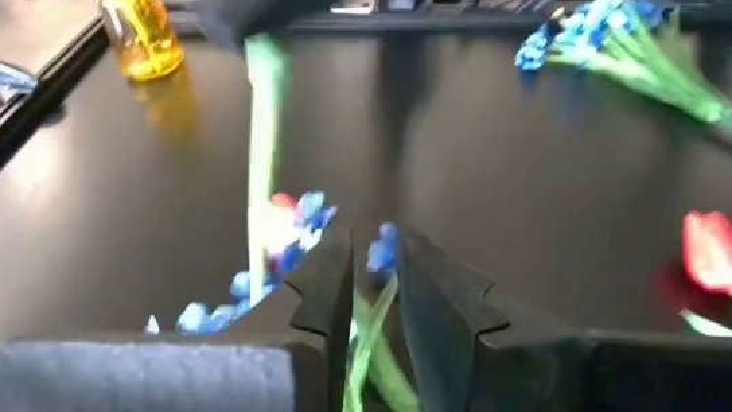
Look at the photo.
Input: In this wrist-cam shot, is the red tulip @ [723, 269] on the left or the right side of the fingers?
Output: right
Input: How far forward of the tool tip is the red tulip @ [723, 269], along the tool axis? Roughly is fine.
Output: 11cm
